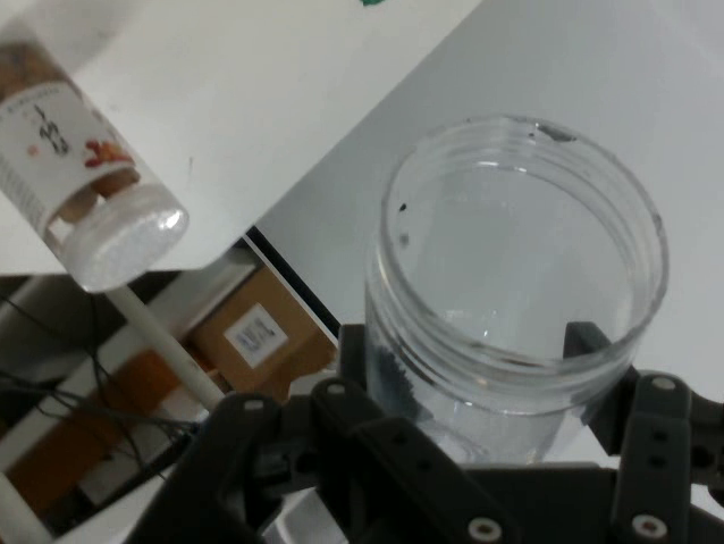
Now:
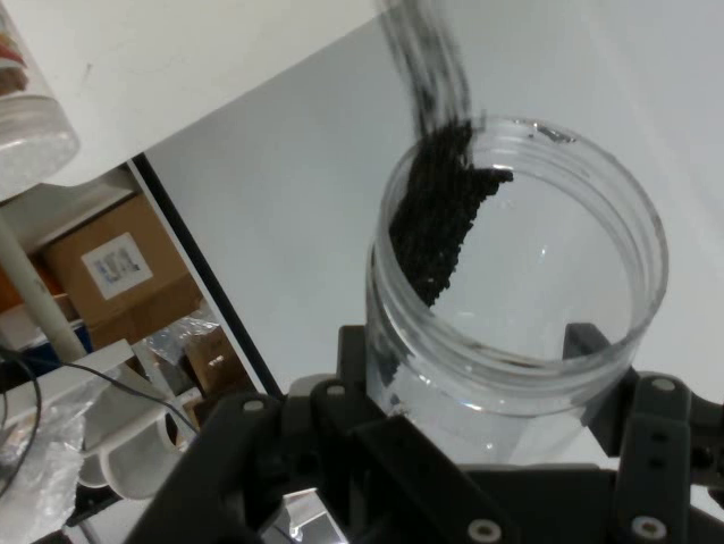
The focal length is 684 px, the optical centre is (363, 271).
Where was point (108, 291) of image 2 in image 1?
[252, 359]
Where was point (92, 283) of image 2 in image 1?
[237, 355]
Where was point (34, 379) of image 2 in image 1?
hidden
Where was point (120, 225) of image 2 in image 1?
[251, 297]
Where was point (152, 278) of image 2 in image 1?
[288, 340]
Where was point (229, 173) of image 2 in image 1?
[334, 227]
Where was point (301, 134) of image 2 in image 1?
[390, 177]
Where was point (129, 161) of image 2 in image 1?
[245, 237]
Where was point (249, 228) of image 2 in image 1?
[361, 274]
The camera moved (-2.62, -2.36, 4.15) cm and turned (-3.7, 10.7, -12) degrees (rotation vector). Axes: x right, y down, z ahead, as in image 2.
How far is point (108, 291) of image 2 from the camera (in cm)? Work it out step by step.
In image 1: (252, 359)
Lens distortion: small
Without the rotation = (252, 359) rotated by (3.7, -10.7, 12) degrees = (105, 278)
Parallax in y = 278 - 291 = -13 px
Pixels from centre = 278 - 271 = 7 px
Depth = (focal length * move down - pixels from centre * move ahead) / parallax = (684 * (-2.36) - 7 * 4.15) / (-13) = (-1614.24 - 29.05) / (-13) = -1643.29 / (-13) = 126.4 cm
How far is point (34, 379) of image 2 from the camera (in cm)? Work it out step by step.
In image 1: hidden, so can't triangulate
Estimated depth: about 88.7 cm
